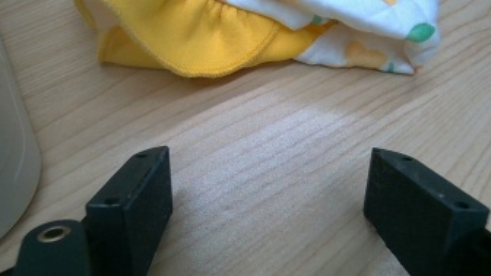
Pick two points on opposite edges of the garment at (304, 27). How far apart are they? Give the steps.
Real size: about 12.6 cm
Edge pixels: (92, 27), (436, 27)
Size in pixels = 436 - 92 = 344 px
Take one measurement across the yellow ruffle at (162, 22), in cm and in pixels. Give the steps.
Real size: about 8.5 cm
Edge pixels: (78, 7), (304, 49)
Size in pixels = sqrt((304 - 78)^2 + (49 - 7)^2) = 230 px
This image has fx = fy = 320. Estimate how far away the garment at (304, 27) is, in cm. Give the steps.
Distance = focal length * real size / size in pixels = 320 * 12.6 / 344 = 11.7 cm
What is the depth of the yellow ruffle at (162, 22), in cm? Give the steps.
Distance = focal length * real size / size in pixels = 320 * 8.5 / 230 = 11.8 cm
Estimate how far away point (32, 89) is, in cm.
13.1
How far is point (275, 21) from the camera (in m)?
0.125
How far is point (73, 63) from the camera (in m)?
0.138
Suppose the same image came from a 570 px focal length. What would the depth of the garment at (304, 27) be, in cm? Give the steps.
Distance = focal length * real size / size in pixels = 570 * 12.6 / 344 = 20.9 cm
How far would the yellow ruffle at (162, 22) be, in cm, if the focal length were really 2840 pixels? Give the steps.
Distance = focal length * real size / size in pixels = 2840 * 8.5 / 230 = 105.0 cm
